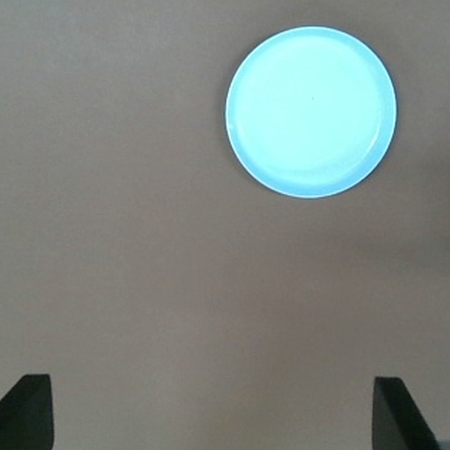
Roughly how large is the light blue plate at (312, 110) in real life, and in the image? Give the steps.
Physical size: about 18.5 cm
Opposite edges: (311, 27), (311, 197)
Size in the image = 197 - 27 = 170 px
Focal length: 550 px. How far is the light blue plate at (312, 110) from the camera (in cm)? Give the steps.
Depth = focal length * physical size / size in the image = 550 * 18.5 / 170 = 59.9 cm
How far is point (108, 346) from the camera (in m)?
0.684
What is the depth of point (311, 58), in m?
0.592
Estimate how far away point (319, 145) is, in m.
0.613
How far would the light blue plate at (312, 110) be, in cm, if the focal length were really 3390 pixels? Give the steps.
Depth = focal length * physical size / size in the image = 3390 * 18.5 / 170 = 368.9 cm
